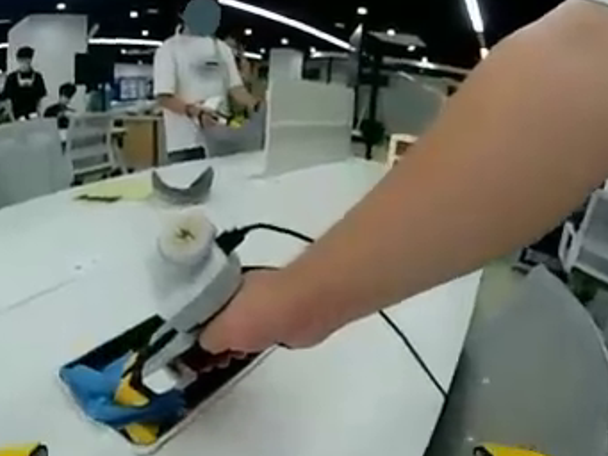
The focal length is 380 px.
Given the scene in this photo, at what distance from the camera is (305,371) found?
0.419m

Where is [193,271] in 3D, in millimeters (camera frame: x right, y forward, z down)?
(-79, 261, 30)

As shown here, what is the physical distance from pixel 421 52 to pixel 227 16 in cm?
315.2

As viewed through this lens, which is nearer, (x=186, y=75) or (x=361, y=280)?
(x=361, y=280)

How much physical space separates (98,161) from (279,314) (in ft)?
10.734

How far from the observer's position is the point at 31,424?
0.874 feet

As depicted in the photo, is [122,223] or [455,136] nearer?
[455,136]

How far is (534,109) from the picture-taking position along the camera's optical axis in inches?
6.05

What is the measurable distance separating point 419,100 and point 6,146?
5872 mm

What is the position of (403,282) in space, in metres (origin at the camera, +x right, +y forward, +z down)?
(0.061, 0.222, 0.031)

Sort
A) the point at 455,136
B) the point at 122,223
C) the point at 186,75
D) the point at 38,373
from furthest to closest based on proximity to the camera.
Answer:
the point at 186,75
the point at 122,223
the point at 38,373
the point at 455,136

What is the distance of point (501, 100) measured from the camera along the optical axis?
0.164 m

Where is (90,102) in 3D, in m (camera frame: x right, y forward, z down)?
(-2.215, 3.451, -1.444)

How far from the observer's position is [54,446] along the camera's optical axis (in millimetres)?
253

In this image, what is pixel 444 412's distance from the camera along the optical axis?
38.5cm

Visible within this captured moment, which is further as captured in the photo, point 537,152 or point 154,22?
point 154,22

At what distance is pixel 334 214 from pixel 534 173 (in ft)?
2.768

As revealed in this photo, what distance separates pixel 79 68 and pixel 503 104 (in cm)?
424.5

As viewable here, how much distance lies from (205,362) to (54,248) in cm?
55.2

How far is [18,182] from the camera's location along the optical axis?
96.1 centimetres

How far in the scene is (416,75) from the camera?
5.688 m

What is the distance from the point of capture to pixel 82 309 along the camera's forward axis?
0.471 meters

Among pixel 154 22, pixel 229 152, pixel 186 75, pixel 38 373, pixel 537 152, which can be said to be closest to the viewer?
pixel 537 152
